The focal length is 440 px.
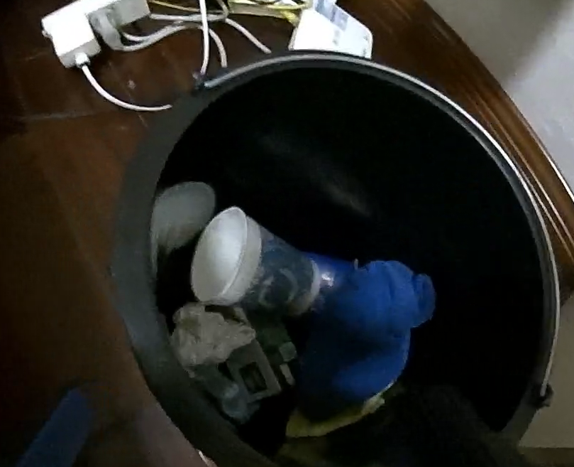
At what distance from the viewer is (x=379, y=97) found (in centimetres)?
25.8

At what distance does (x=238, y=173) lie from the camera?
0.306m

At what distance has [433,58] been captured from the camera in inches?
24.16

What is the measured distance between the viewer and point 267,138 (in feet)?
0.932

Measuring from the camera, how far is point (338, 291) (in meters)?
0.341

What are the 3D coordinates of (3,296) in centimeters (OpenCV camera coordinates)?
(-27.2, 5.6, 35.1)

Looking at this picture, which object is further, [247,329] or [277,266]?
[277,266]

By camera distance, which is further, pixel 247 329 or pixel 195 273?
pixel 195 273

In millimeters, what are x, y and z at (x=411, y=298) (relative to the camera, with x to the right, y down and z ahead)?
(96, 48, 320)

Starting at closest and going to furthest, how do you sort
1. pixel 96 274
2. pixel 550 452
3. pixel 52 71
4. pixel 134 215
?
pixel 134 215
pixel 550 452
pixel 96 274
pixel 52 71

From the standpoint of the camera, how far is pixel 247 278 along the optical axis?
303 mm

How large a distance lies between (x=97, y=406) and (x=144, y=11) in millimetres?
461

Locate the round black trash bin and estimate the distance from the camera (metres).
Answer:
(149, 352), 0.154 metres

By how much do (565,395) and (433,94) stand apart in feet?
0.969

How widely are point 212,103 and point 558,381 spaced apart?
0.408 meters

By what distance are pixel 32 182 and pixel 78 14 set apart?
215mm

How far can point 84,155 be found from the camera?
42.8 cm

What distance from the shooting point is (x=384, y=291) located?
32.1 centimetres
